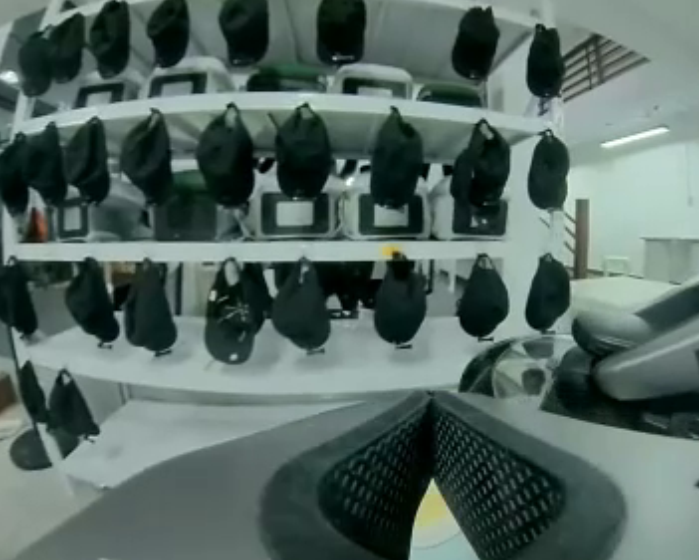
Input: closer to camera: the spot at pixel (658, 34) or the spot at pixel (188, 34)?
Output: The nearer one is the spot at pixel (188, 34).
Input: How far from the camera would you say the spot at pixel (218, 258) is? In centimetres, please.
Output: It's 83.4 cm away.
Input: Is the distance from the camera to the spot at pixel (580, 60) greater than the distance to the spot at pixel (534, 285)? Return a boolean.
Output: true
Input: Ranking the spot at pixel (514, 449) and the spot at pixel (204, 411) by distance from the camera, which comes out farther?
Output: It's the spot at pixel (204, 411).
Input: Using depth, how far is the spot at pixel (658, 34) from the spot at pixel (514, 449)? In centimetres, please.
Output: roughly 320.4 cm
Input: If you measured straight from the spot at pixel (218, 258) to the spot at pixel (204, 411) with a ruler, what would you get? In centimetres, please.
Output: Roughly 106.3 cm in a straight line.
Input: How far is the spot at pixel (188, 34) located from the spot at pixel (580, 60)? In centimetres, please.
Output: 496.8 cm
